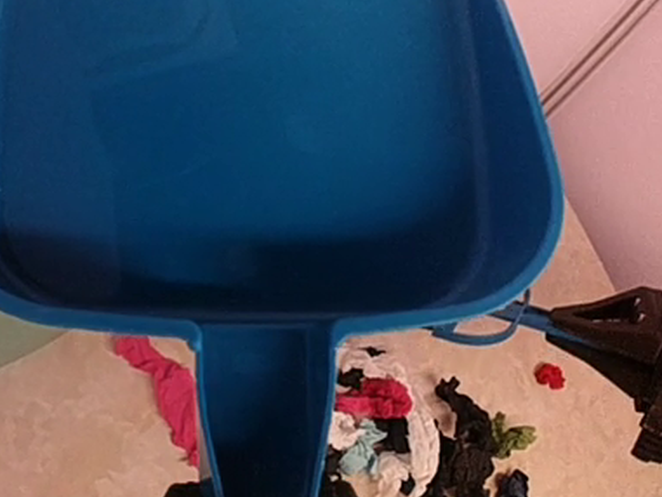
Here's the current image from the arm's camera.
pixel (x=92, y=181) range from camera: 11cm.
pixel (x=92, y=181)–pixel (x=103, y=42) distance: 3cm.
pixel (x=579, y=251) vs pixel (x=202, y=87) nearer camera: Pixel (x=202, y=87).
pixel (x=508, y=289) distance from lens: 11cm.
